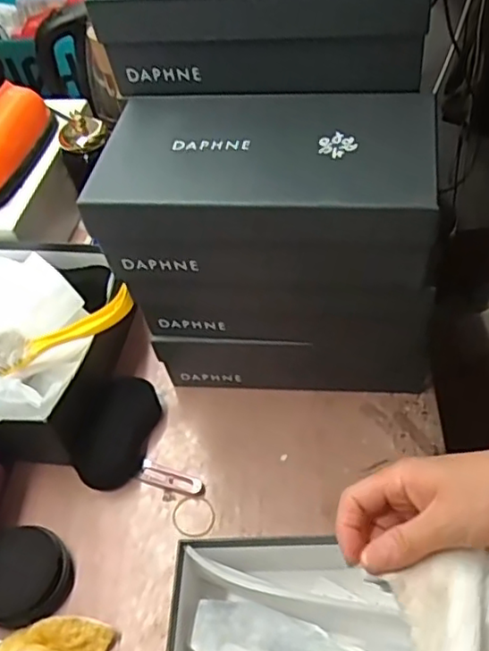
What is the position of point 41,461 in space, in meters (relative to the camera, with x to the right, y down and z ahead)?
(-0.229, 0.155, 0.713)

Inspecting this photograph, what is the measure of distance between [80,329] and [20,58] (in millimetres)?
613

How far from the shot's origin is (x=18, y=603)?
1.962 feet

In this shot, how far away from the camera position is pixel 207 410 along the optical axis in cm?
73.3

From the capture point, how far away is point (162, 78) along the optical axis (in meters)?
0.606

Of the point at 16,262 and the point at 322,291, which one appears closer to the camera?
the point at 322,291

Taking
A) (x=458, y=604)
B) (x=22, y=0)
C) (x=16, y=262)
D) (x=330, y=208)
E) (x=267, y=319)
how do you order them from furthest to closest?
1. (x=22, y=0)
2. (x=16, y=262)
3. (x=267, y=319)
4. (x=330, y=208)
5. (x=458, y=604)

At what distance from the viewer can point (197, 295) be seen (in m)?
0.610

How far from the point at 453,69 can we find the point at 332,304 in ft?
1.977

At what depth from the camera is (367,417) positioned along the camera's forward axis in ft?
2.241

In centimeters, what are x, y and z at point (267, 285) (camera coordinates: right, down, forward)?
(2.2, -3.7, 57.9)

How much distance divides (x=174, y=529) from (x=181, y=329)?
8.31 inches

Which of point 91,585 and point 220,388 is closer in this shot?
point 91,585

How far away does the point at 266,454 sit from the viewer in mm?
680

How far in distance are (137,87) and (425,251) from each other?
32.3cm

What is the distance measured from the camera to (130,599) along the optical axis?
1.999 feet

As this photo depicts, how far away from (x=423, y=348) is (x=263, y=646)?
32.4 cm

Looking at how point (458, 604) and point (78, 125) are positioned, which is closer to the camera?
point (458, 604)

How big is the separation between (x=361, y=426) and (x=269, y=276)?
219mm

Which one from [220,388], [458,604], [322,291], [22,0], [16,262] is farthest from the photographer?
[22,0]

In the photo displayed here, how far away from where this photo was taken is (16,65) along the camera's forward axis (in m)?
1.074

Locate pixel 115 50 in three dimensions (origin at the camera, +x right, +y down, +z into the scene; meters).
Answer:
(-0.118, -0.254, 0.593)

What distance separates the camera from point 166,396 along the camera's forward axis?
757 millimetres
